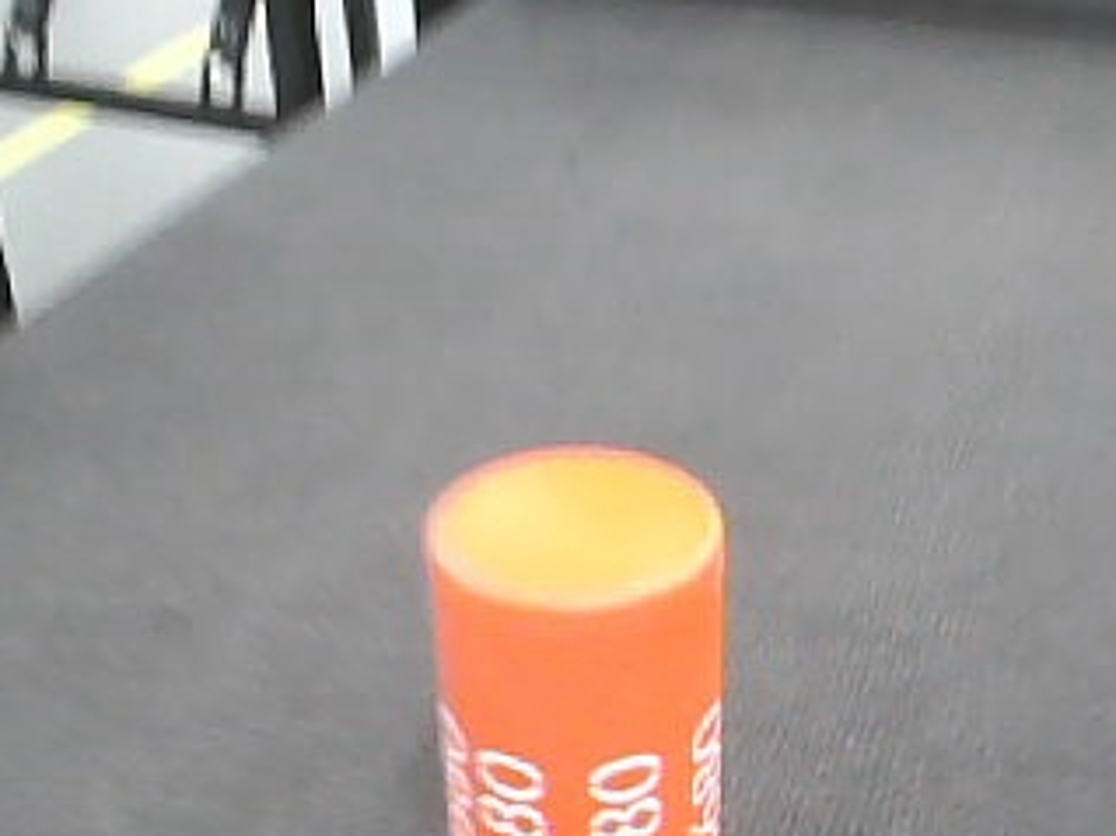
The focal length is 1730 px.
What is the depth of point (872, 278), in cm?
50.6
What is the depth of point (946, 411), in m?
0.441
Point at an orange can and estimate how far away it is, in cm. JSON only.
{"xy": [575, 557], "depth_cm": 23.6}
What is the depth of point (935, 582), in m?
0.378
